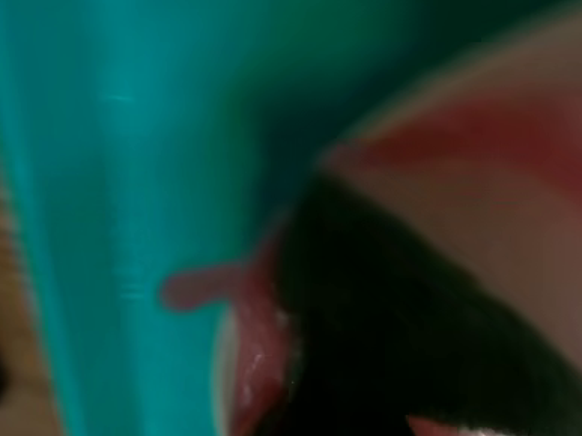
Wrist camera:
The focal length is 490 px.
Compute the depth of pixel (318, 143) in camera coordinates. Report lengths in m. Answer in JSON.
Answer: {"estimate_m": 0.093}
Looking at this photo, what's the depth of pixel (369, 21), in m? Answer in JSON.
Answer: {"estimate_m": 0.082}
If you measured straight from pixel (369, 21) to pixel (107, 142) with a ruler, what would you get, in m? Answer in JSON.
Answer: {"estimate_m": 0.058}
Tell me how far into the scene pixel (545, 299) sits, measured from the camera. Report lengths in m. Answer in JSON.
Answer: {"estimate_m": 0.093}
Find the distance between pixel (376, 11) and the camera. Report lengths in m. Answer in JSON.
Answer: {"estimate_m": 0.081}
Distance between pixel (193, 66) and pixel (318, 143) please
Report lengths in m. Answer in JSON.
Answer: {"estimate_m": 0.027}
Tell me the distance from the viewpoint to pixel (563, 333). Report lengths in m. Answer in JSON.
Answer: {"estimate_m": 0.095}
